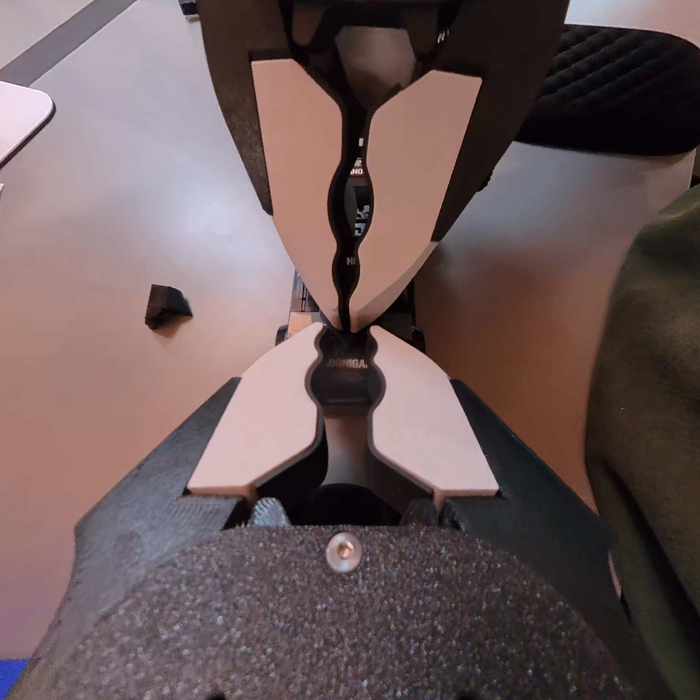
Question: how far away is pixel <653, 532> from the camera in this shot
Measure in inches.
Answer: approximately 4.6 inches

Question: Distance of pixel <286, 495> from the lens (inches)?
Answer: approximately 2.7 inches

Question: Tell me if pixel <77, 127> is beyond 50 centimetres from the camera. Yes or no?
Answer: no

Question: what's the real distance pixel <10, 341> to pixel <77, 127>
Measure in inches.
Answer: approximately 8.0 inches

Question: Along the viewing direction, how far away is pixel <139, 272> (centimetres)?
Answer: approximately 20.4 centimetres

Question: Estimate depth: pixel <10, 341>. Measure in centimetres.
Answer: approximately 18.9 centimetres

